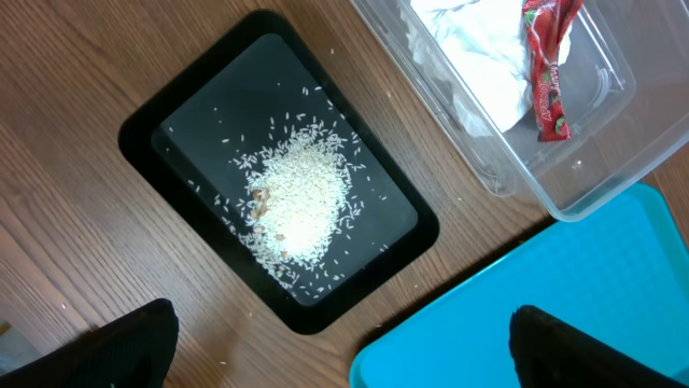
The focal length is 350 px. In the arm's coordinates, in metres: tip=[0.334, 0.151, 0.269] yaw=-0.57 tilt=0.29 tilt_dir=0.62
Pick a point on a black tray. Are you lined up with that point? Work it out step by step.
Black tray: at (238, 89)
Spot straight below the gripper: (317, 177)
Offset right in the image ~ -0.077 m
Offset up in the image ~ 0.087 m
Image right, in the arm's axes = (cos(yaw), sin(yaw)) = (cos(-0.57), sin(-0.57)) = (0.842, -0.540)
Image up, in the arm's axes = (-sin(yaw), cos(yaw)) = (0.540, 0.842)
Move = offset right * image right + offset up * image up = -0.077 * (0.842, -0.540) + 0.087 * (0.540, 0.842) = (-0.018, 0.115) m
Goal = tip + move = (0.334, 0.151) + (-0.018, 0.115) = (0.316, 0.266) m
Length of the move = sqrt((-0.018)**2 + 0.115**2) = 0.116 m
Lined up (within 0.02 m)? 0.116 >= 0.02, so no
